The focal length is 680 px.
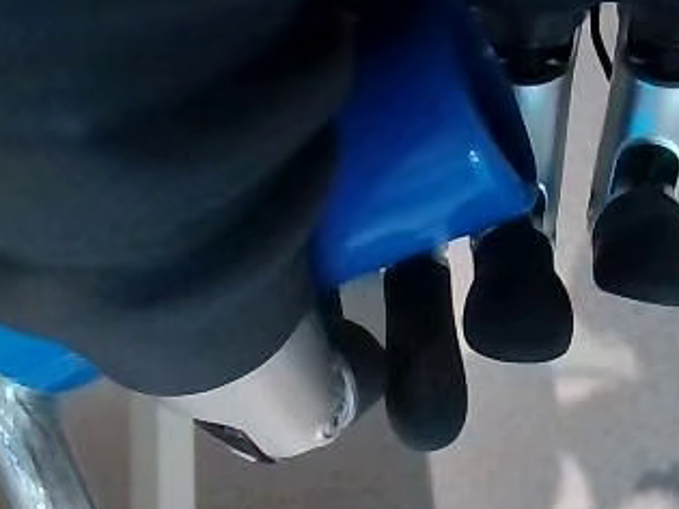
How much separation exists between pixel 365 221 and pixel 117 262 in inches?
1.46

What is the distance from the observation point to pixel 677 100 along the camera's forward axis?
13.1cm

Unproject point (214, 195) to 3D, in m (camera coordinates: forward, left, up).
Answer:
(0.067, 0.011, 0.005)

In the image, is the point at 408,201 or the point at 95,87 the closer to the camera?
the point at 95,87

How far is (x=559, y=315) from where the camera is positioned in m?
0.131

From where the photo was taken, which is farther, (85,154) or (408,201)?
(408,201)

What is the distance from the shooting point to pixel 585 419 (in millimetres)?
515

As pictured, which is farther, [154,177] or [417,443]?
[417,443]

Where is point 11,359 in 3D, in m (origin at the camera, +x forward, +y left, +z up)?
(0.140, 0.062, -0.021)

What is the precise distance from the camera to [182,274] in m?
0.073

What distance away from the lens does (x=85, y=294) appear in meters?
0.073

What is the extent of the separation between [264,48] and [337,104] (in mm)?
11

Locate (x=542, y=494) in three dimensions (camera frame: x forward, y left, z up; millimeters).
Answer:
(511, -162, -192)

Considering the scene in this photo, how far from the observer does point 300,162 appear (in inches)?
3.09

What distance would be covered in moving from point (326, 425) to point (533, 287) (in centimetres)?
5.1

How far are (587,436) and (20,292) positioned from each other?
1.684 ft

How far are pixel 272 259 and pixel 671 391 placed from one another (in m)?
0.507

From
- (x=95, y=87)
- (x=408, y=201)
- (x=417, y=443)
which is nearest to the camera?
(x=95, y=87)

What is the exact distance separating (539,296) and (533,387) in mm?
437

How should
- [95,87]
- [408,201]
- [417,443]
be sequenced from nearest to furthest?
[95,87], [408,201], [417,443]

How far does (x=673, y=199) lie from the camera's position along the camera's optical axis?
0.131 m

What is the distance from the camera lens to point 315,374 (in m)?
0.100

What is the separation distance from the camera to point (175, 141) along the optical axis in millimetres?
62
